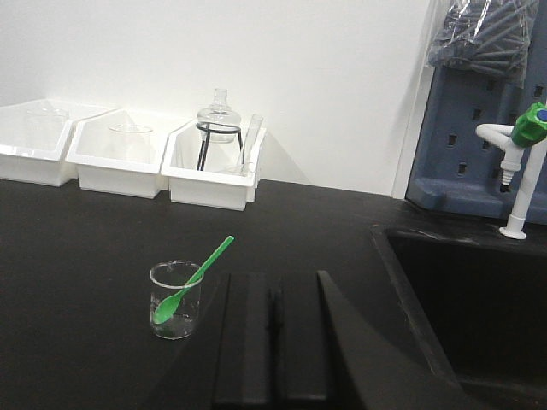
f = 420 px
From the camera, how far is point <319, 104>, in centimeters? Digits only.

87.9

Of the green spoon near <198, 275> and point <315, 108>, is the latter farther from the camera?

yes

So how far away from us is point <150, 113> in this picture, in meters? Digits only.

0.902

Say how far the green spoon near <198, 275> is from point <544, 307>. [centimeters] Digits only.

63.6

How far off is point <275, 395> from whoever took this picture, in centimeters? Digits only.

7.4

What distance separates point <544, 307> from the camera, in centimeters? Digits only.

72.8

